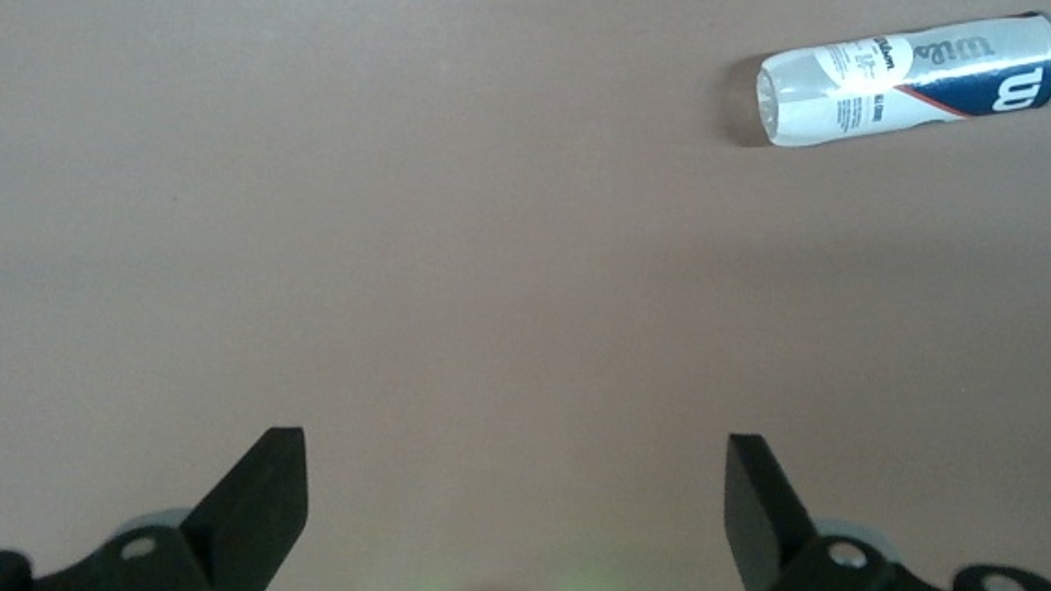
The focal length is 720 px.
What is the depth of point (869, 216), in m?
0.62
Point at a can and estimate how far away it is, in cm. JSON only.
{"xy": [983, 67], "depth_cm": 51.9}
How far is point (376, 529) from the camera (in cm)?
68.6
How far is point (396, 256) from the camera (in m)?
0.63
